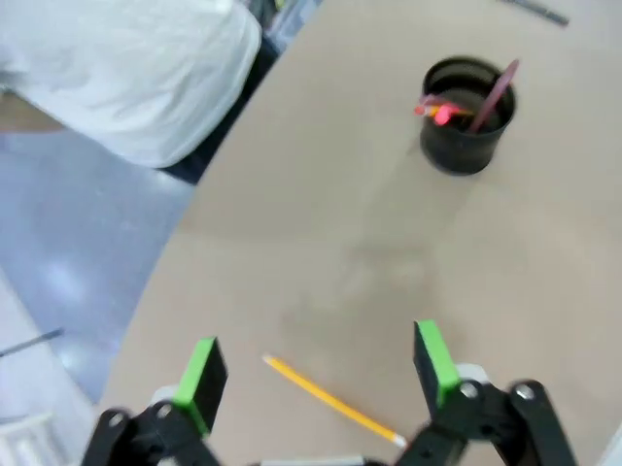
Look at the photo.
At what distance from the camera does the spot at pixel (379, 169) appear?
Answer: 369 millimetres
From the camera, how far is the spot at pixel (384, 382)?
Answer: 335 millimetres
What's the distance to the spot at pixel (79, 215) from the camera position?
Answer: 1748 millimetres
How far away from the viewer does the spot at pixel (535, 428) sit?
Answer: 73 millimetres
What's the z-distance of the spot at pixel (595, 132) from the camera?
Answer: 309 millimetres
Is the camera closer to the spot at pixel (489, 417) than to the spot at pixel (141, 338)? Answer yes or no.
Answer: Yes
How far is the spot at pixel (384, 382) to the spot at pixel (535, 428)?
Answer: 279 millimetres
I need the actual distance from the spot at pixel (79, 215) to the spot at pixel (379, 169), not the on-screen one.
Answer: 1995 millimetres
